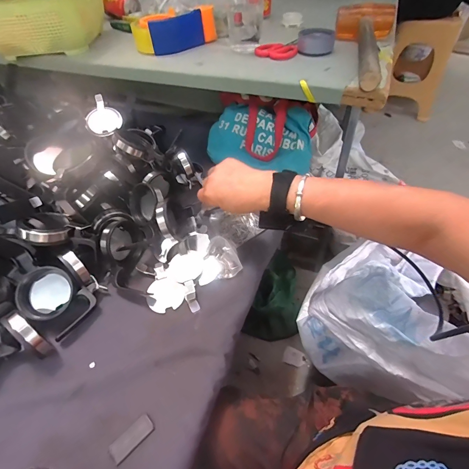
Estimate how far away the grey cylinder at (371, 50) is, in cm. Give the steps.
Edges: (368, 17), (369, 92)
True size ≈ 12.5 cm
Apparent size = √((369 - 368)² + (92 - 17)²) = 75 px
Focal length ≈ 300 px
Depth = focal length × true size / apparent size = 300 × 12.5 / 75 = 50.0 cm
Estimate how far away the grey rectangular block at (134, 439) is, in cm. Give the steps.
Edges: (111, 457), (151, 420)
True size ≈ 6.2 cm
Apparent size = √((151 - 111)² + (457 - 420)²) = 54 px
Depth = focal length × true size / apparent size = 300 × 6.2 / 54 = 34.4 cm
